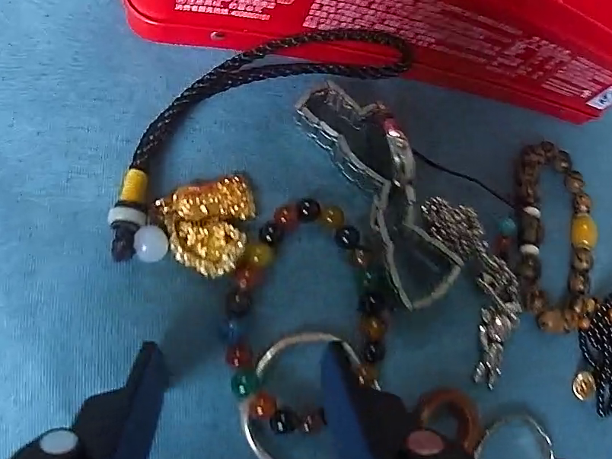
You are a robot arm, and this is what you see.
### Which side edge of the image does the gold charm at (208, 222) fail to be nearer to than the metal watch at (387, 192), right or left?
Right.

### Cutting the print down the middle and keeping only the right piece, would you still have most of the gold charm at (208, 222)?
No.

